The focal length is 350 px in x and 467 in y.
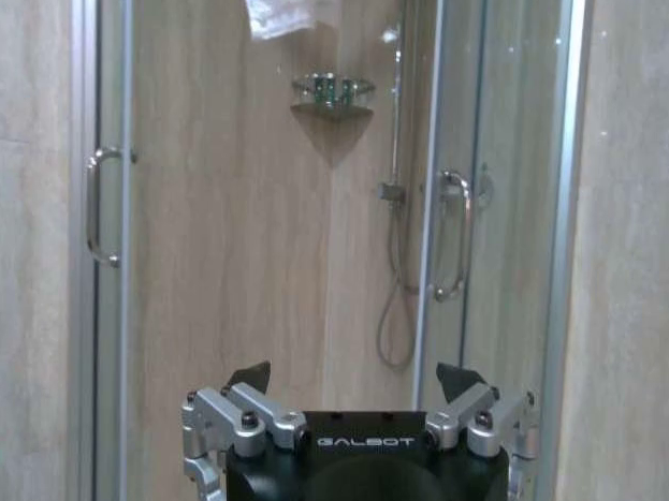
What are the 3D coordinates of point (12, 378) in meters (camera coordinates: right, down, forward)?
(-0.780, 0.232, 0.848)

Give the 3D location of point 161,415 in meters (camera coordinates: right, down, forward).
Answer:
(-0.529, 0.380, 1.066)

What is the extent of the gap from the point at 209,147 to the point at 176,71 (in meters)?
0.184

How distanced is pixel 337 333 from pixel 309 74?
0.737 m

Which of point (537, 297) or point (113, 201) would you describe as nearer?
point (113, 201)

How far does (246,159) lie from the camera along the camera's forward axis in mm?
1189

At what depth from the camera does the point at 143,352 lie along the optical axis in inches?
40.24

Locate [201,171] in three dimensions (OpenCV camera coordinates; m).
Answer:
(-0.416, -0.186, 1.102)

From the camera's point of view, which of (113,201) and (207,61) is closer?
(113,201)

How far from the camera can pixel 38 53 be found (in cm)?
85.1

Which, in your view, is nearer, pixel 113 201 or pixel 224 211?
pixel 113 201

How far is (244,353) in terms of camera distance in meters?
1.215

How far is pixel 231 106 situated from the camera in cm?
114.8

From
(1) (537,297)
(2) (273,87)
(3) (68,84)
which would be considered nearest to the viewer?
(1) (537,297)

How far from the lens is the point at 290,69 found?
4.163ft

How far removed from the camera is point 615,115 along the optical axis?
67.0 centimetres

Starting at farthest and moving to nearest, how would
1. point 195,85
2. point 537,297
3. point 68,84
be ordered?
point 195,85
point 68,84
point 537,297

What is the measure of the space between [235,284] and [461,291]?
0.845 meters

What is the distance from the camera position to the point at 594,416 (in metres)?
0.707

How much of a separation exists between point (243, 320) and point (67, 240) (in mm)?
522

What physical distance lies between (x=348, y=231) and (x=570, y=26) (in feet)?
2.619

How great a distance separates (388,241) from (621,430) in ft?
2.228

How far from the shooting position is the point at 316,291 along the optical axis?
1.379 m
